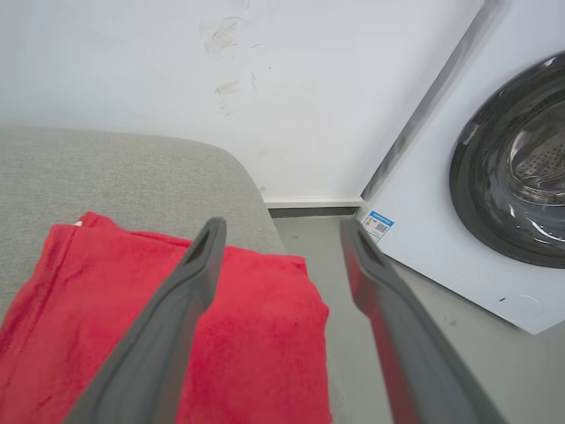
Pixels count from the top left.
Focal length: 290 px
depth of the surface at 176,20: 45 centimeters
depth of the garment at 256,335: 20 centimeters
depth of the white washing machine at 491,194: 63 centimeters
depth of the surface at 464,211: 69 centimeters
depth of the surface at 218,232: 10 centimeters
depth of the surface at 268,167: 74 centimeters
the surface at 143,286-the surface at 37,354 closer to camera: the surface at 37,354
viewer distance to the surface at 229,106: 59 centimeters
